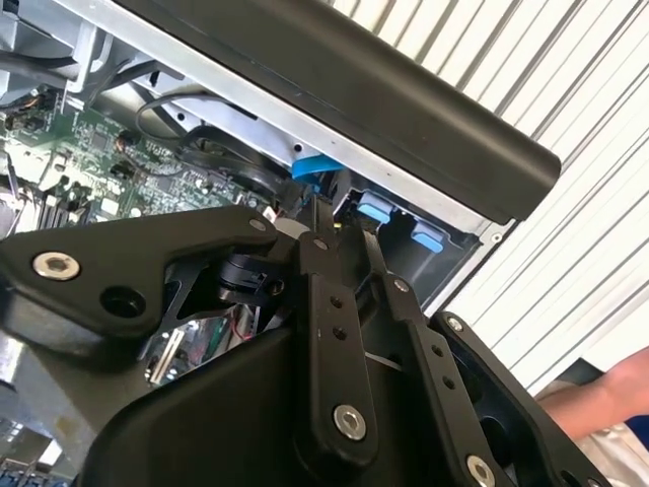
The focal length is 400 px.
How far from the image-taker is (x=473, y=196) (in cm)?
17.7

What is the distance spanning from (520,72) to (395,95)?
0.670ft

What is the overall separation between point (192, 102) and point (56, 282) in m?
0.190

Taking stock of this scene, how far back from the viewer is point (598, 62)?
29.9 centimetres

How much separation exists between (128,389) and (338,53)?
0.444ft

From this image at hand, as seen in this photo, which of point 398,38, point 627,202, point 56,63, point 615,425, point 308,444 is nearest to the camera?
point 308,444

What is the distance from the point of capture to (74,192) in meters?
0.341

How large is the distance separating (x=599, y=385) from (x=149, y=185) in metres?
0.653

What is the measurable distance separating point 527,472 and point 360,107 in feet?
0.432

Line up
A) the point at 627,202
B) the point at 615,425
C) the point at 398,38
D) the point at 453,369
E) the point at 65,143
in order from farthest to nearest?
the point at 615,425 > the point at 627,202 > the point at 65,143 > the point at 398,38 > the point at 453,369

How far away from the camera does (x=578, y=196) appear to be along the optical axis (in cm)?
35.1

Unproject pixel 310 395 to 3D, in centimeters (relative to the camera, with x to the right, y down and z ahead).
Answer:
(-0.2, 2.6, 6.7)

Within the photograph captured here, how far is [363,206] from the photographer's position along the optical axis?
191 millimetres

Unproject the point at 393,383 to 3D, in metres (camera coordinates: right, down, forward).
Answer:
(0.016, 0.031, 0.089)

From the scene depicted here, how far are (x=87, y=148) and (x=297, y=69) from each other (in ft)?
0.827

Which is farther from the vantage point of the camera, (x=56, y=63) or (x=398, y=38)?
(x=398, y=38)

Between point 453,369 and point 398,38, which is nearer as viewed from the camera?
point 453,369

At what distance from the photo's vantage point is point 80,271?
0.229ft

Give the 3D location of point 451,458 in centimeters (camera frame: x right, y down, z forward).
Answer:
(2.2, 3.6, 6.7)

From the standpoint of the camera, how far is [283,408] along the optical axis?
71mm

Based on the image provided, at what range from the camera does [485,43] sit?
29.8cm

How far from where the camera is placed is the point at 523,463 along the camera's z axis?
8.5 centimetres

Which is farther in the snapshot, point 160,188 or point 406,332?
point 160,188
